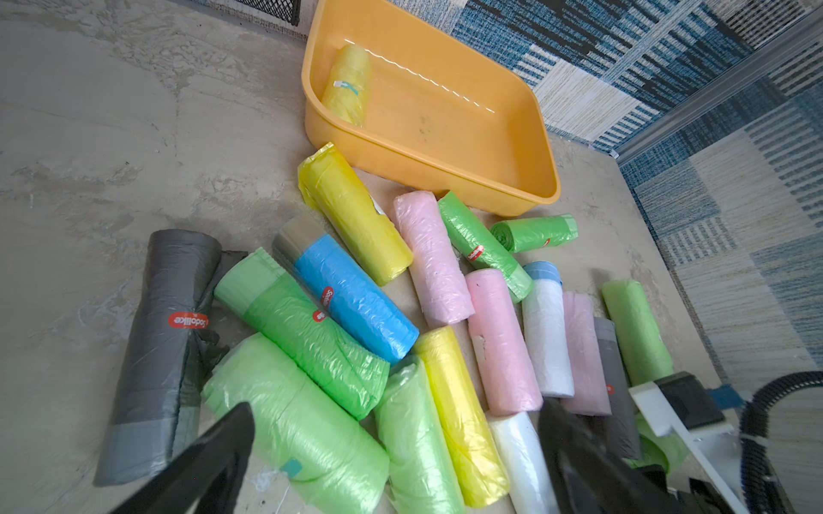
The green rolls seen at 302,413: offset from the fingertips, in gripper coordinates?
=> Shift 6.2cm to the left, 8.8cm down and 6.1cm forward.
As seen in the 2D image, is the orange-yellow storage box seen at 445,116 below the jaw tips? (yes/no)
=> No.
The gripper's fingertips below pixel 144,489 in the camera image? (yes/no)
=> No.
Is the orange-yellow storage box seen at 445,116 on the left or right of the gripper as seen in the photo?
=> Easy: right.
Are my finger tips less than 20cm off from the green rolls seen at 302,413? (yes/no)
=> Yes.
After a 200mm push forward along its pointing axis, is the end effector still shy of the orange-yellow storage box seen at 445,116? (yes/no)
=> Yes.
